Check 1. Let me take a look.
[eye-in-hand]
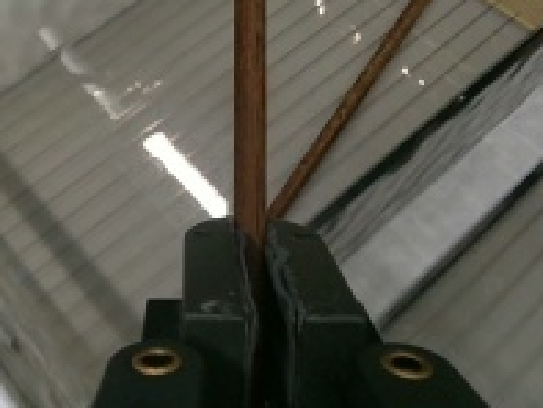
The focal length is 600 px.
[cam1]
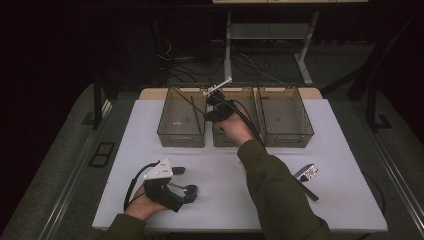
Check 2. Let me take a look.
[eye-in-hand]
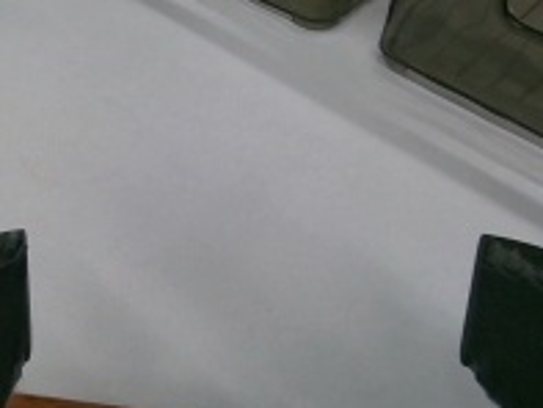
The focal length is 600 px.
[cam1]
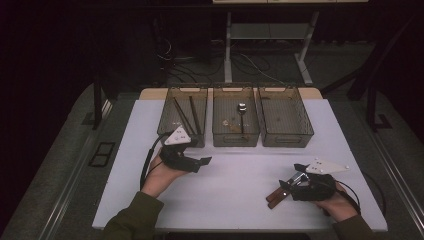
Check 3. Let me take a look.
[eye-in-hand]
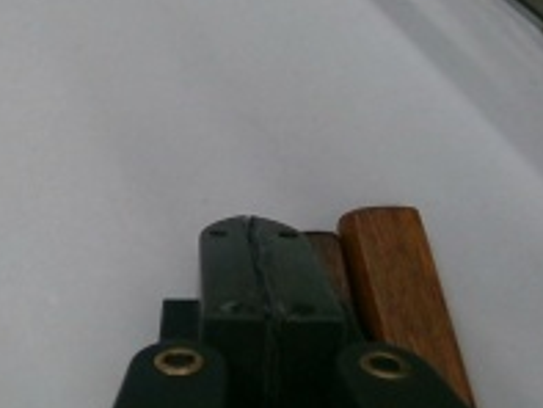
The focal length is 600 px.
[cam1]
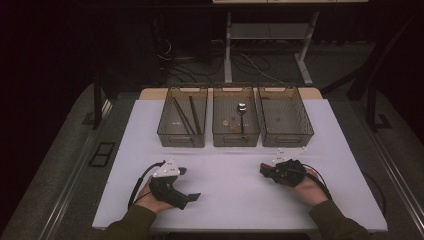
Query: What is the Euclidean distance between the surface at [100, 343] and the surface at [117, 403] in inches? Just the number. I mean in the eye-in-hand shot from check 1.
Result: 6.1
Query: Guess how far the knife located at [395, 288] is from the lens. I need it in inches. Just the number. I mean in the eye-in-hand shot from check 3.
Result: 3.8
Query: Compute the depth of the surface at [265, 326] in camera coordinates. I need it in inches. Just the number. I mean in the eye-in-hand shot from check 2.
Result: 5.8
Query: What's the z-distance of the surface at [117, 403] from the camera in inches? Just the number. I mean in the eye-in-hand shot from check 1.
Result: 2.3
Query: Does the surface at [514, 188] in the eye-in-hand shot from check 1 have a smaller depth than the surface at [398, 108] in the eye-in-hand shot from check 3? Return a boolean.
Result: False
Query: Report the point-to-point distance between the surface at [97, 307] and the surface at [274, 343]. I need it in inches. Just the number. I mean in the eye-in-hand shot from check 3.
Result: 2.1
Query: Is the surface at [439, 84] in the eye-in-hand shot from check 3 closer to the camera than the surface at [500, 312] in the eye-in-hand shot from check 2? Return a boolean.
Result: False
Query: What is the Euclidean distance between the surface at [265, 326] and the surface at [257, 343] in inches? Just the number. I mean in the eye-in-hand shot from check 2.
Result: 0.2
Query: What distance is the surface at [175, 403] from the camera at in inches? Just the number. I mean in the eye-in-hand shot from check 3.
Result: 2.4
